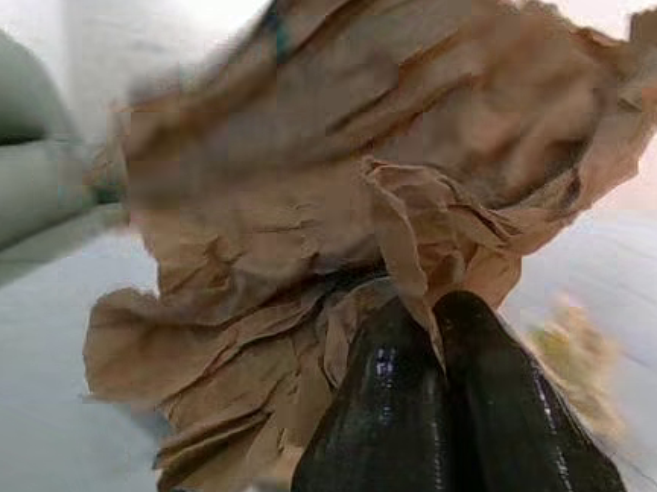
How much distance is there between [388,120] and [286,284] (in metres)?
0.043

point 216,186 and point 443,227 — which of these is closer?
point 443,227

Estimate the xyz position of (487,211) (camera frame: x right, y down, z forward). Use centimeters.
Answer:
(3.0, -0.6, 11.5)

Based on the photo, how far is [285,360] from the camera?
4.81 inches

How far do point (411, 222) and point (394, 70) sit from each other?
0.046m

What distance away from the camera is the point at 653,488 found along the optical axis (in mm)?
303

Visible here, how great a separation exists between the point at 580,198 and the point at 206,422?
8.2 centimetres

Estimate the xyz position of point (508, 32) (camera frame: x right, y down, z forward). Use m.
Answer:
(0.039, -0.046, 0.131)

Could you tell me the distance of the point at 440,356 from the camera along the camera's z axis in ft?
0.237

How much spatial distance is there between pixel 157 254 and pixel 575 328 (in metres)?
0.295

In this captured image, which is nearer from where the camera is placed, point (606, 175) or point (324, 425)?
point (324, 425)

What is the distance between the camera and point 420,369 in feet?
0.224

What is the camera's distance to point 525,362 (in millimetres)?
70

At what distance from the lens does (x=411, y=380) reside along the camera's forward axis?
0.218 feet

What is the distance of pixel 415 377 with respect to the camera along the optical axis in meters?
0.067

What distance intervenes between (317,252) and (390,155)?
2.8cm

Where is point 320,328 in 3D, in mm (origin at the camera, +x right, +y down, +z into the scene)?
(-1, 16, 121)

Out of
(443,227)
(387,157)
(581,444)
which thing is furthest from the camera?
(387,157)

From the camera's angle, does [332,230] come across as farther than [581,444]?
Yes

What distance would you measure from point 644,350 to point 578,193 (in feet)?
1.307

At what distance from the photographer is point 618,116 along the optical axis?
0.381 ft

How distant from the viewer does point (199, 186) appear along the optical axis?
0.483ft

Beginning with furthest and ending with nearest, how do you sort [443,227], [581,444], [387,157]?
[387,157] > [443,227] > [581,444]
